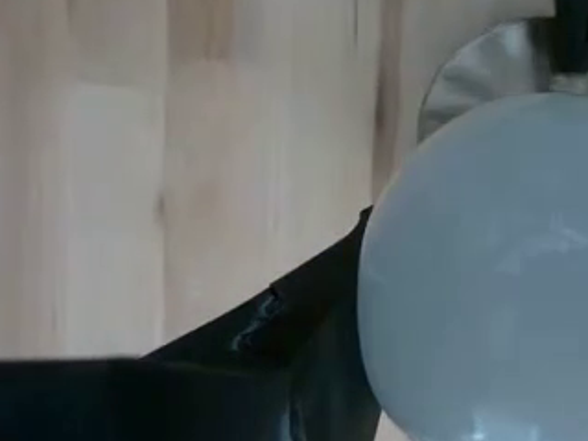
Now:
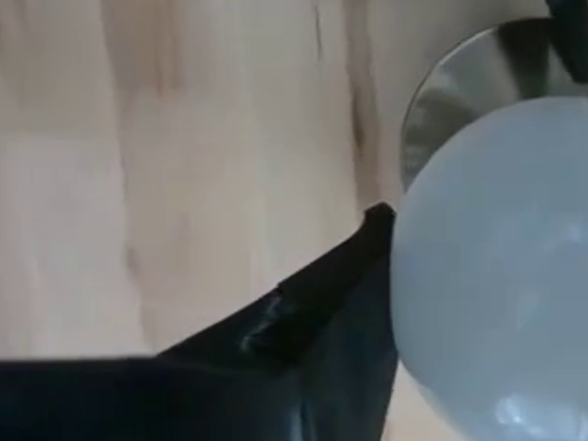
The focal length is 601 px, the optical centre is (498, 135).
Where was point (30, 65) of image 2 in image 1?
[97, 24]
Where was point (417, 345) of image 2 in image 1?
moved
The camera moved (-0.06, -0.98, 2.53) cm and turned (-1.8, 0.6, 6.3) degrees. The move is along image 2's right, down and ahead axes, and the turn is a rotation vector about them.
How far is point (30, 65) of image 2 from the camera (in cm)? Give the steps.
Same point in image 1: (97, 24)
Lens distortion: too large to triangulate
Depth ≈ 22.6 cm
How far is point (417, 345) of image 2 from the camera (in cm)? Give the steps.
Same point in image 1: it moved, so can't triangulate
Depth ≈ 8.7 cm
